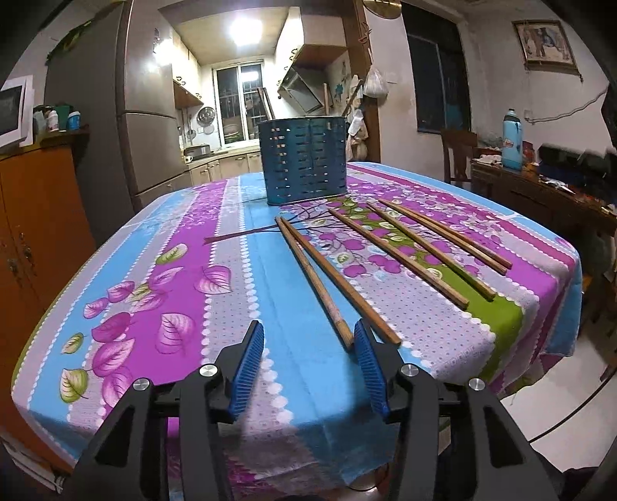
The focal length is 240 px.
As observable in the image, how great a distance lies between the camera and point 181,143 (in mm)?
2676

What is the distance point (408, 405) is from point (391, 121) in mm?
1805

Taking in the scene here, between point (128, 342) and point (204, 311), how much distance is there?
2.70 inches

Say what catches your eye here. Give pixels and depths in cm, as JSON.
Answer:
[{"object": "blue slotted holder", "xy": [305, 162], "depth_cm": 34.9}, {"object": "flowered tablecloth", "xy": [162, 278], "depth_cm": 21.1}]

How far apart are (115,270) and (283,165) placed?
0.947 ft

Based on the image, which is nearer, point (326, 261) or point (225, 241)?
point (326, 261)

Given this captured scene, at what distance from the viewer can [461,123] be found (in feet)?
5.359

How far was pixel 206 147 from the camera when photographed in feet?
8.634

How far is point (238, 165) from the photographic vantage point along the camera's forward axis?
9.539 feet

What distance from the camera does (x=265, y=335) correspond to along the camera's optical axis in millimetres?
141

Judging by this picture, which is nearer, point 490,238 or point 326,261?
point 326,261

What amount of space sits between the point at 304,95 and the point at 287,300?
9.110 feet

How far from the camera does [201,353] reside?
129mm

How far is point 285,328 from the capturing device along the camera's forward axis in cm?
14.5

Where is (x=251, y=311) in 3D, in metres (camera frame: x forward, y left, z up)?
(0.162, 0.040, -0.034)

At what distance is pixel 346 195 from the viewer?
403mm

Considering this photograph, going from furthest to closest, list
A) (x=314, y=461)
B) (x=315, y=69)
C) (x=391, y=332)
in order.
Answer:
(x=315, y=69) → (x=391, y=332) → (x=314, y=461)

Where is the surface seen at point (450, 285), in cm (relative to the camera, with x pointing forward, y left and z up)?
(16.4, -11.4, -1.8)
